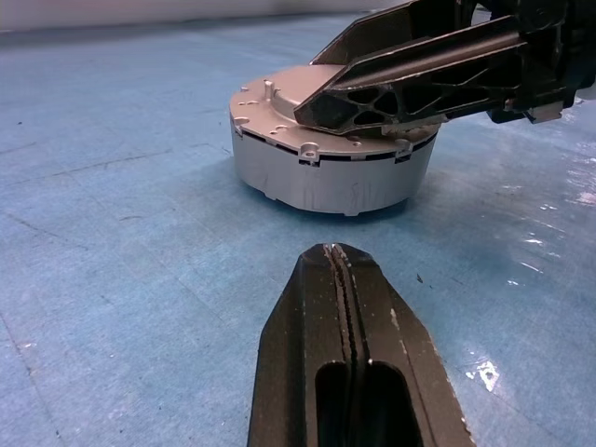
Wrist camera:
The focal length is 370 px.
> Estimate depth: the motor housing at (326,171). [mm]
I'd say 141 mm.
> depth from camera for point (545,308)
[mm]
The camera is 129 mm from point (545,308).
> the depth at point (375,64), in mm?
It's 116 mm away.
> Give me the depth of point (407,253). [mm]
The camera is 148 mm from point (407,253).
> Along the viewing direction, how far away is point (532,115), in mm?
Depth: 117 mm.
